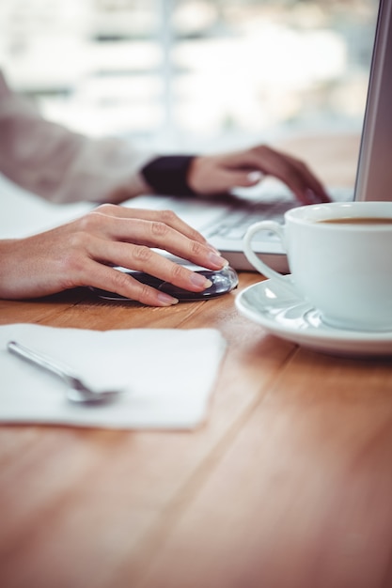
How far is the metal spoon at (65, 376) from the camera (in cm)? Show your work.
Opposite edges: (7, 349), (114, 400)
Physical size parallel to the image plane ≈ 8.4 cm
Apparent size = √((114 − 7)² + (400 − 349)²) = 119 px
Focal length ≈ 660 px
Depth = focal length × physical size / apparent size = 660 × 8.4 / 119 = 46.6 cm
